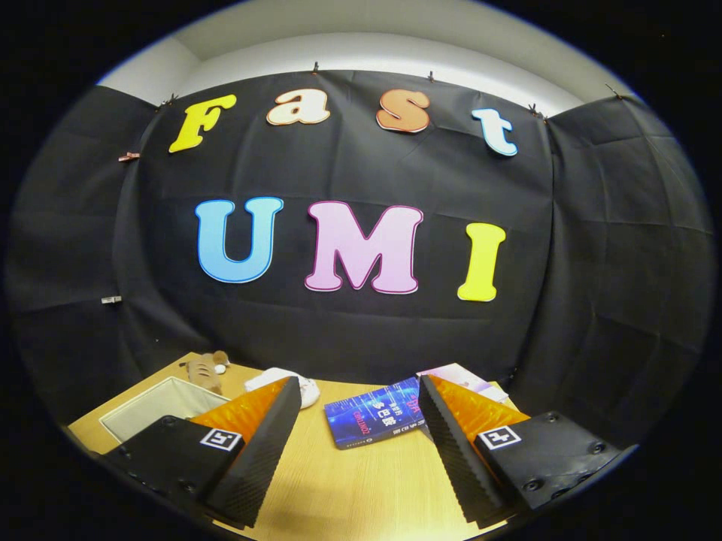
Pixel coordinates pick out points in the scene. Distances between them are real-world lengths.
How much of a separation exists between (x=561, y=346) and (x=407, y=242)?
2.535 feet

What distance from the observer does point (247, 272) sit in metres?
0.772

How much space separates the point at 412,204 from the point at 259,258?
0.536 metres

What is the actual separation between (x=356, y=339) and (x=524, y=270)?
68.4 centimetres

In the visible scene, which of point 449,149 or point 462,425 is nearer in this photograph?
point 462,425

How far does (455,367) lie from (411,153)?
806mm

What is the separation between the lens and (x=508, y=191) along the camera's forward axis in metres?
0.748

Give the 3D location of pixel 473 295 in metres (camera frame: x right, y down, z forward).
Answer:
(0.391, 0.098, 0.793)

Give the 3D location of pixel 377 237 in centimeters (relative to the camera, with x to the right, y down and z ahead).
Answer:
(5.2, -11.7, 75.8)

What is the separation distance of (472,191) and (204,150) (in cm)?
104.2

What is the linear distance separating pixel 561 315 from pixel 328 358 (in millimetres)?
905

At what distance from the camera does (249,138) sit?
28.59 inches

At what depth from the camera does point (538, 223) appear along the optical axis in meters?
0.764

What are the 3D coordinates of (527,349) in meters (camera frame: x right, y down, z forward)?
(0.700, 0.370, 0.813)

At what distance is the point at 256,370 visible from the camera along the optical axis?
2.391 feet

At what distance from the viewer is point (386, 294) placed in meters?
0.780

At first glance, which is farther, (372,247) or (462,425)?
(372,247)

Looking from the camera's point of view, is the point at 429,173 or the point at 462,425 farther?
the point at 429,173

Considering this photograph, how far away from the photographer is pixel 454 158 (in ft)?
2.405

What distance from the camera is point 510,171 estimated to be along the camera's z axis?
0.736m

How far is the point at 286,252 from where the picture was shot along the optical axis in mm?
764
